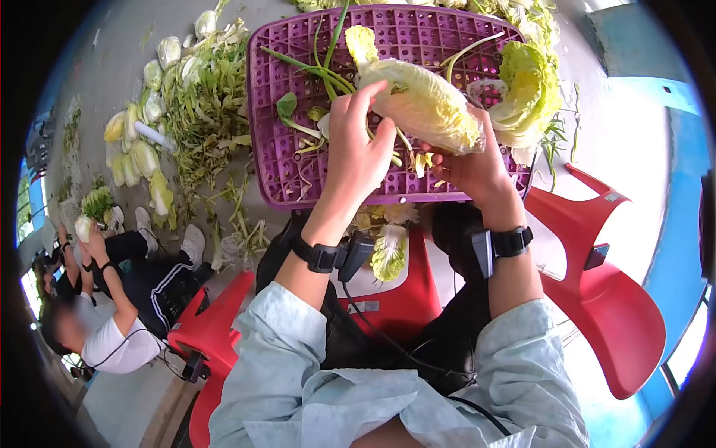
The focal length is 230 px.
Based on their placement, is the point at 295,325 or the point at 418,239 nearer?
the point at 295,325

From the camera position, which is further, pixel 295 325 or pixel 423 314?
pixel 423 314

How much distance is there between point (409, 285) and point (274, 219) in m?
0.594

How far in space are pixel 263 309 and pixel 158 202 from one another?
106.1cm

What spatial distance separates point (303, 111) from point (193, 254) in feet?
3.042

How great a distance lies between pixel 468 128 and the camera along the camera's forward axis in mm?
241

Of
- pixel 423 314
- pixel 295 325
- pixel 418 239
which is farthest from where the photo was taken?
pixel 418 239

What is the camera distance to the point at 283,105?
356mm

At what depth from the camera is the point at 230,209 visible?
846 millimetres

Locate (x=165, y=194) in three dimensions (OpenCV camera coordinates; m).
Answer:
(-0.973, -0.164, 0.777)

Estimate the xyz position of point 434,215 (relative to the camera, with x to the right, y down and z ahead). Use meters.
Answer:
(0.242, -0.046, 0.798)

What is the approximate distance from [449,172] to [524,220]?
0.447 ft

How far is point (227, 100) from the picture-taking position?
0.596 meters

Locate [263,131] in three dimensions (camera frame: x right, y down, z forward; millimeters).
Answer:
(-209, -195, 401)

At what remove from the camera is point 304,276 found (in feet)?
0.883

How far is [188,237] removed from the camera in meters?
0.830

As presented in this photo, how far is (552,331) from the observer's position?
102.0 cm

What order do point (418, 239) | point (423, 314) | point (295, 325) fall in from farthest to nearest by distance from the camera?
1. point (418, 239)
2. point (423, 314)
3. point (295, 325)

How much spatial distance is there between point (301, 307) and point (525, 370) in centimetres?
29.5

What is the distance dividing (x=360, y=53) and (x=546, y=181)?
92.2 centimetres

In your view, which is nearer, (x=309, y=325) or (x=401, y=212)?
(x=309, y=325)

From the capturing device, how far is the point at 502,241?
0.888 ft

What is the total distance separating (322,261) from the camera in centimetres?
26.3
